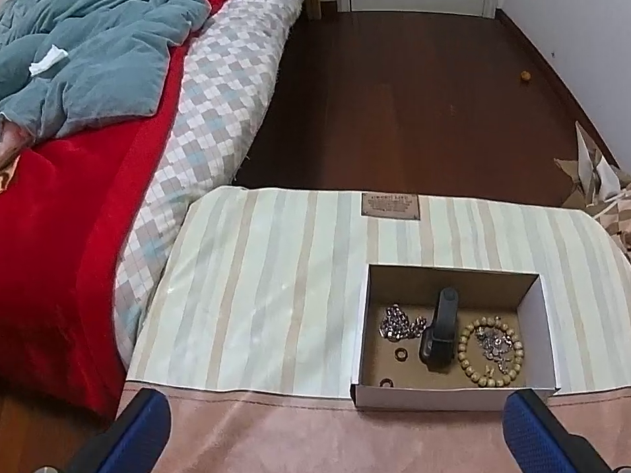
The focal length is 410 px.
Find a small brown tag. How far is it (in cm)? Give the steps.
Position in the image: (392, 206)
Opposite edges: (361, 205), (419, 207)
Size in pixels = sqrt((419 - 361)**2 + (207 - 205)**2) = 58 px
Actual size ~ 7.6 cm
Distance from the camera = focal length * actual size / size in pixels = 410 * 7.6 / 58 = 53.7 cm
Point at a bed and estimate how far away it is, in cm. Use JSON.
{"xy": [21, 142], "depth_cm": 58.3}
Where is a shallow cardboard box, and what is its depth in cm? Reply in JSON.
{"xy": [546, 334], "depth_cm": 33.8}
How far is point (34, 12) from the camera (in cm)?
69.4
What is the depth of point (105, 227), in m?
0.451
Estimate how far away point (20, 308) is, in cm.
43.2
